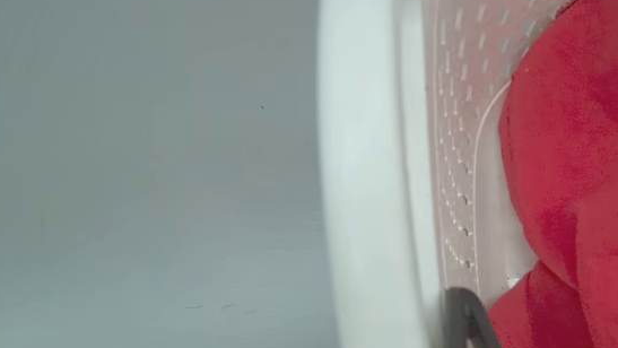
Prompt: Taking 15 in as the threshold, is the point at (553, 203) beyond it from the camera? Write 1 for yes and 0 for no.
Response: 0

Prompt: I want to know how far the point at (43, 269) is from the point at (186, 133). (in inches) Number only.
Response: 5

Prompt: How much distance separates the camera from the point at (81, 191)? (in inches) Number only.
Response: 16

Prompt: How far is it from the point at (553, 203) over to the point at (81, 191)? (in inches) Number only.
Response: 13

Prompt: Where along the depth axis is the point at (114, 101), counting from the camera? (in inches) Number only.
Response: 16

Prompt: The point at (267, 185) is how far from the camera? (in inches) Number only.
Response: 15

